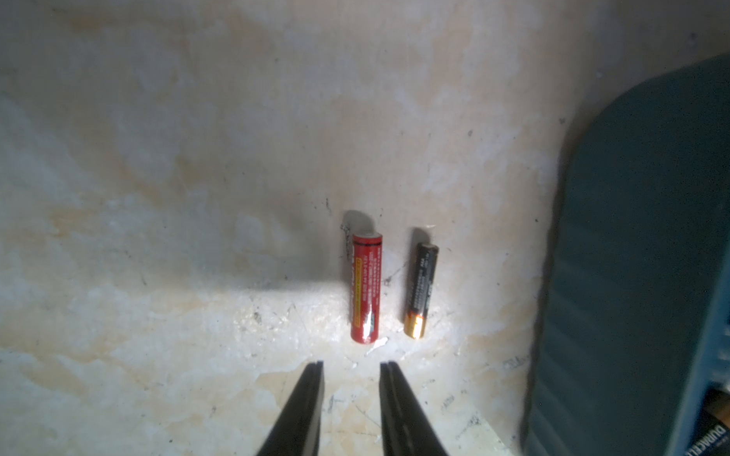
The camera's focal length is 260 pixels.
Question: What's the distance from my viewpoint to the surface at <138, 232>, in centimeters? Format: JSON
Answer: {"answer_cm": 10.9}

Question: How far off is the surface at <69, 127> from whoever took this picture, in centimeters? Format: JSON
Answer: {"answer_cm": 9.8}

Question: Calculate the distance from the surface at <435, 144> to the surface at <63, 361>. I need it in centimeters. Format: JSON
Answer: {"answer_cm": 19.4}

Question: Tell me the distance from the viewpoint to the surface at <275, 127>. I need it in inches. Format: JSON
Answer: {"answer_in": 4.2}

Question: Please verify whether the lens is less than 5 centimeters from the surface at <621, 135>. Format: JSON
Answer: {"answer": false}

